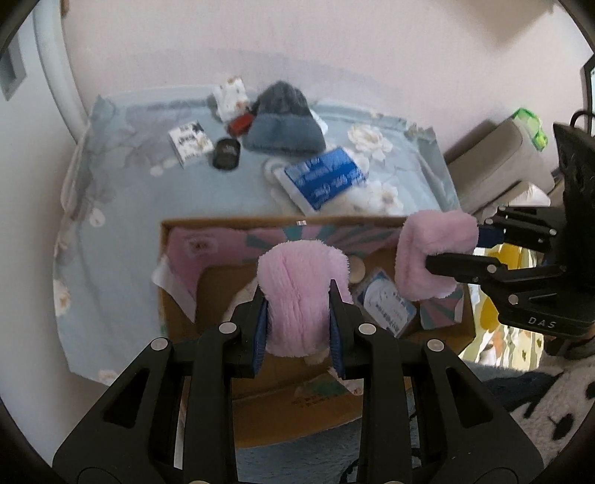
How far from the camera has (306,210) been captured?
31.3cm

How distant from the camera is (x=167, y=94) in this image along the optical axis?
26.9 centimetres

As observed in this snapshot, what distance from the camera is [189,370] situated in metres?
0.066

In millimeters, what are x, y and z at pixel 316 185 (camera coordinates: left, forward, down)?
(-29, 325, -75)

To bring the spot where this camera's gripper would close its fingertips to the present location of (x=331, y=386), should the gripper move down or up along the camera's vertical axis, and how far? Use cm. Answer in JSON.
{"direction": "down", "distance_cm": 13.3}

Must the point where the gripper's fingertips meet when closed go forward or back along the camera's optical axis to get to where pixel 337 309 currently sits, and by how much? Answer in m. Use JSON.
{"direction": "back", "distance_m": 0.035}

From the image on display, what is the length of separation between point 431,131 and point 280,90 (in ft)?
1.274

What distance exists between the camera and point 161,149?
0.898 ft

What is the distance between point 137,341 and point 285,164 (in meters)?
0.309

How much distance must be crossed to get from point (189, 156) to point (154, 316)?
21.2 centimetres

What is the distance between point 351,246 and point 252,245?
12.0cm

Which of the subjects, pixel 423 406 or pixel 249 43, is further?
pixel 249 43

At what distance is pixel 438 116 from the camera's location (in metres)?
0.453

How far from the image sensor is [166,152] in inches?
10.78

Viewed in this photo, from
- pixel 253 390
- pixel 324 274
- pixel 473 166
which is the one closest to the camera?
pixel 324 274

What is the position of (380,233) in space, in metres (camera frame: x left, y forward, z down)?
(-0.097, 0.254, -0.005)

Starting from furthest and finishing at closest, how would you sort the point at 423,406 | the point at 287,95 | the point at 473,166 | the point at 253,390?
the point at 473,166 > the point at 287,95 > the point at 253,390 > the point at 423,406

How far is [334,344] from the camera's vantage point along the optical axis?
0.086m

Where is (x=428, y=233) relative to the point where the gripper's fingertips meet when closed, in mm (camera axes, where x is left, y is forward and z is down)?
(-101, 24, -37)

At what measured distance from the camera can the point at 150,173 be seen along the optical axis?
257mm

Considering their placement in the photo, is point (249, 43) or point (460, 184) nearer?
point (249, 43)

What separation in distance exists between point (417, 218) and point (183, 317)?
0.217 meters

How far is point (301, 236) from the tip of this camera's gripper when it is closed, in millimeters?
93

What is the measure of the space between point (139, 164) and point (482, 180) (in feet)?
2.779

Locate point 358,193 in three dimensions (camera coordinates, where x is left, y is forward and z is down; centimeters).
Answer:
(-10.1, 35.9, -7.1)

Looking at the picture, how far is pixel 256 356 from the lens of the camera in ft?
0.240

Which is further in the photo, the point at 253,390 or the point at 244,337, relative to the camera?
the point at 253,390
